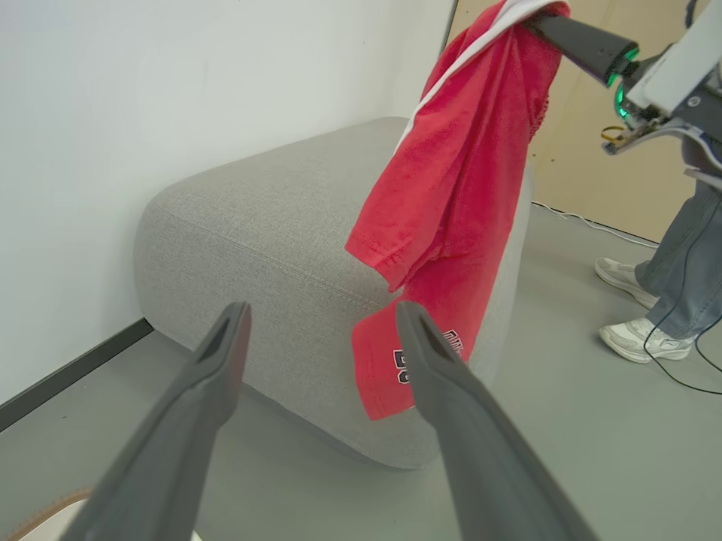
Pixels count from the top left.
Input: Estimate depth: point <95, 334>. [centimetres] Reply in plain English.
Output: The camera is separated from point <95, 334> by 61.6 centimetres.
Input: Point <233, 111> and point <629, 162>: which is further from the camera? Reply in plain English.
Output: Comparing how far point <233, 111> and point <629, 162> are from the camera, the farther is point <629, 162>.
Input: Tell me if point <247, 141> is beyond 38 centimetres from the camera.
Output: yes
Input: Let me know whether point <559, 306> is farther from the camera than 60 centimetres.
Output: yes
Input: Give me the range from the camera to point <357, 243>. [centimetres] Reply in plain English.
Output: Measured from the camera, point <357, 243> is 28.0 centimetres away.
